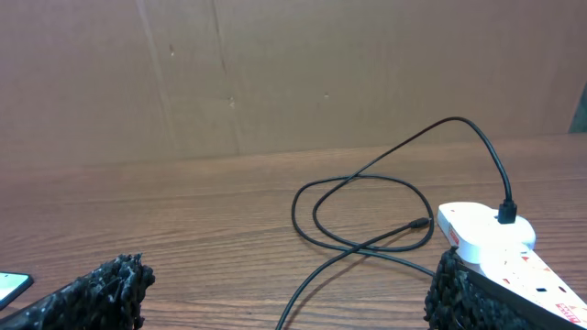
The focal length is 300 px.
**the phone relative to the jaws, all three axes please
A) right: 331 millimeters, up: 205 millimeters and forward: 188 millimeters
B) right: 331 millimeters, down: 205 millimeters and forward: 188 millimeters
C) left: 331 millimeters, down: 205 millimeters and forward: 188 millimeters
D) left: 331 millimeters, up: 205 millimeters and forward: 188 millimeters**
C

